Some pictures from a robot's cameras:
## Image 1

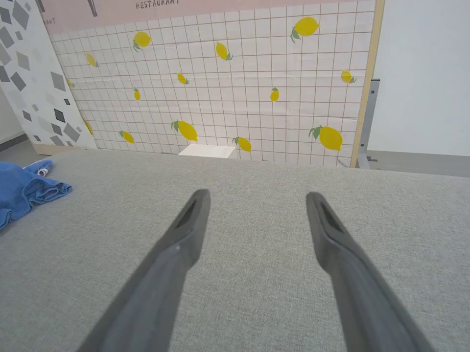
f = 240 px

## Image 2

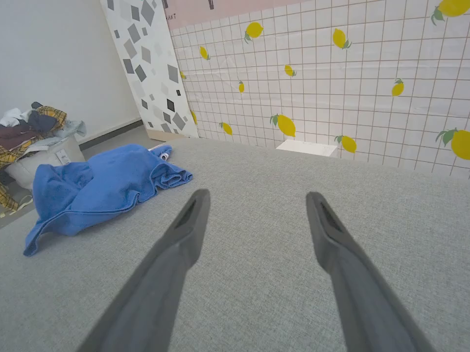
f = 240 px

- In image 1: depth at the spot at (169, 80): 93.6 cm
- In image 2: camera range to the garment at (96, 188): 33.1 cm
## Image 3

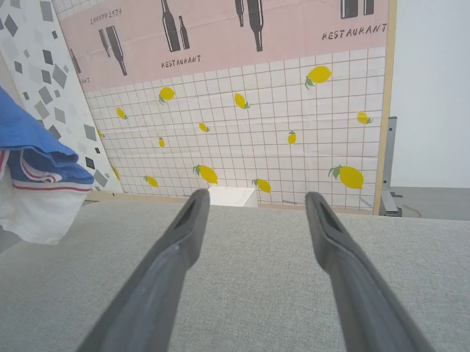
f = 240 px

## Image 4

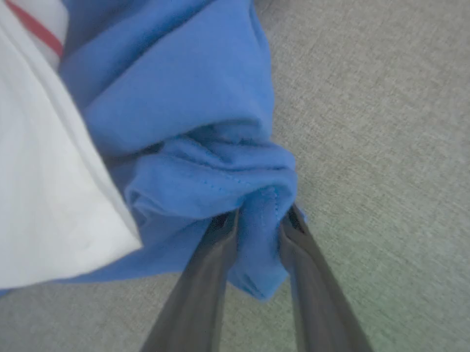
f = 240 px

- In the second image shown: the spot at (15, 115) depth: 117.0 cm
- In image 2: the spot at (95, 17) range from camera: 164.9 cm
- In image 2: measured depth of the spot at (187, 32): 104.7 cm
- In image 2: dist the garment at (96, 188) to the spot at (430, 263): 37.9 cm
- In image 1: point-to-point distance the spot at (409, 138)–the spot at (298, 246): 92.7 cm
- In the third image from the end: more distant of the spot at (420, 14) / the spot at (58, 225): the spot at (420, 14)
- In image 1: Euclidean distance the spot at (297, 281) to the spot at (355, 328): 16.6 cm
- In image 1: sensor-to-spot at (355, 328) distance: 6.0 cm
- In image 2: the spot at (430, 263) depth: 18.9 cm
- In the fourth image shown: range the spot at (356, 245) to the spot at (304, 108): 6.2 cm
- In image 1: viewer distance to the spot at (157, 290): 6.6 cm
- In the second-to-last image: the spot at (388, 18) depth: 60.8 cm
